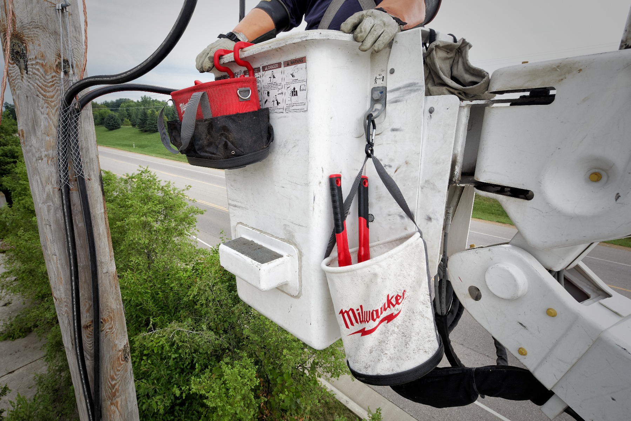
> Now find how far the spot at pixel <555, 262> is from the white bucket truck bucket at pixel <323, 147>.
79.8 centimetres
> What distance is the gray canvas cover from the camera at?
118.4 centimetres
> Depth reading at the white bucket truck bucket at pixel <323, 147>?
121.8 centimetres
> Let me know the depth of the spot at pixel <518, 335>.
117.4 centimetres
